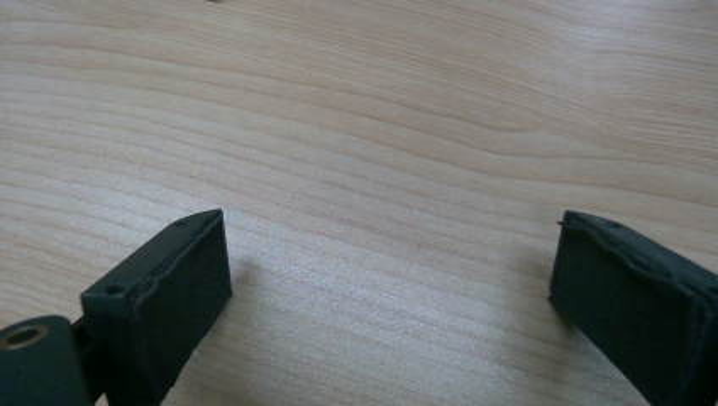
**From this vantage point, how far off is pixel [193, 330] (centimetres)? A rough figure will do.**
7 cm

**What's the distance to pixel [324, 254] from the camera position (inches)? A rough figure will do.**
4 in

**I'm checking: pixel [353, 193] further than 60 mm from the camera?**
Yes

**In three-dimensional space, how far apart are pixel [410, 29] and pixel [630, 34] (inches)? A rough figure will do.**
3 in

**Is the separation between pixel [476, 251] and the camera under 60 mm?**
No

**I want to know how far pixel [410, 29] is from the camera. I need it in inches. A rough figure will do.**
6 in

